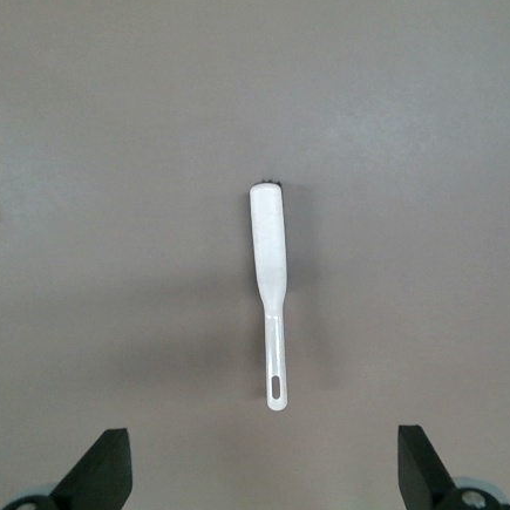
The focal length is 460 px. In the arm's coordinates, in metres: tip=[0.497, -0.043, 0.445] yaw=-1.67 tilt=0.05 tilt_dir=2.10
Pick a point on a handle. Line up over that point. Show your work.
Handle: pixel (274, 323)
Spot straight below the gripper: (298, 263)
Error right in the image ≈ -0.029 m
Error up in the image ≈ -0.070 m
Image right, in the arm's axes = (cos(yaw), sin(yaw)) = (cos(-1.67), sin(-1.67)) = (-0.099, -0.995)
Image up, in the arm's axes = (-sin(yaw), cos(yaw)) = (0.995, -0.099)
Move = error right × image right + error up × image up = -0.029 × (-0.099, -0.995) + (-0.070) × (0.995, -0.099) = (-0.067, 0.036) m
New position = tip + move = (0.497, -0.043) + (-0.067, 0.036) = (0.430, -0.007) m
Length of the move = √((-0.067)² + 0.036²) = 0.076 m
Lined up already (within 0.02 m)? 0.076 ≥ 0.02, so no
